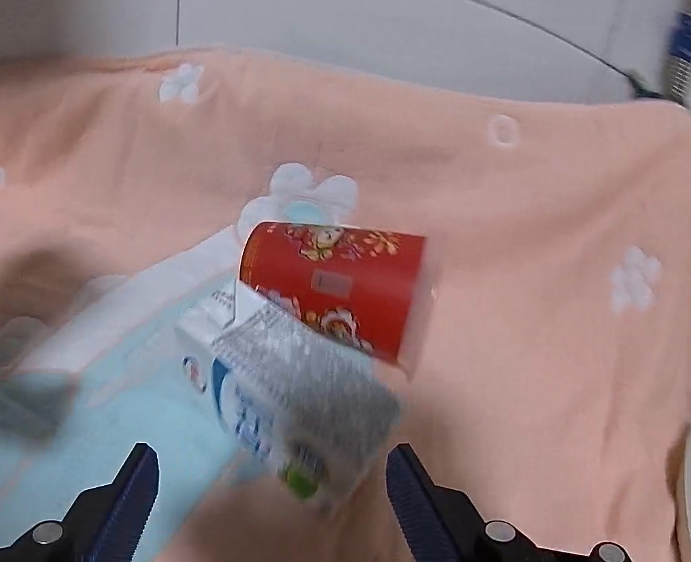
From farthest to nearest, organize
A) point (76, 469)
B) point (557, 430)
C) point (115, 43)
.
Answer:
point (115, 43) → point (557, 430) → point (76, 469)

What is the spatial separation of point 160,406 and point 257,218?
0.17m

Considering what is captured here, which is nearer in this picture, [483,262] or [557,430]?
[557,430]

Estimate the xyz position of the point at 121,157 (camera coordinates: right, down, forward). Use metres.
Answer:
(-0.172, -0.105, 0.290)

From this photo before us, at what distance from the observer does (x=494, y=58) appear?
273mm

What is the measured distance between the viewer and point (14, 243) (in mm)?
269

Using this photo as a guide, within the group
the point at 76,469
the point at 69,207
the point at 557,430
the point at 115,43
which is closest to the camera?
the point at 76,469

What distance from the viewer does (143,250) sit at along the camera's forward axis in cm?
29.5

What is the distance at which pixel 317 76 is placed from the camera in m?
0.28

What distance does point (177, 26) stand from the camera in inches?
10.48

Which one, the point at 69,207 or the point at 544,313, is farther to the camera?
the point at 69,207

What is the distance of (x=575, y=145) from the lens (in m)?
0.26

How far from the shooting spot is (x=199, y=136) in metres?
0.28

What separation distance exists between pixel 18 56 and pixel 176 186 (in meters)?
0.22

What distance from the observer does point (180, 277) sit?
11.20 inches

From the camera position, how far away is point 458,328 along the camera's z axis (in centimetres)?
28.7

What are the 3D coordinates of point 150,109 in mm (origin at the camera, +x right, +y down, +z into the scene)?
(-139, -136, 274)

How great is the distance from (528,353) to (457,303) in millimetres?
63

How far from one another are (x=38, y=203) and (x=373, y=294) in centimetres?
30.7

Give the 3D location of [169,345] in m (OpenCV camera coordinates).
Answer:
(-0.108, 0.038, 0.238)

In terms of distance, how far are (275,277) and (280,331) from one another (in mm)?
62

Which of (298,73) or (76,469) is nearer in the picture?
(76,469)

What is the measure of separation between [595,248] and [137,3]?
1.258 ft
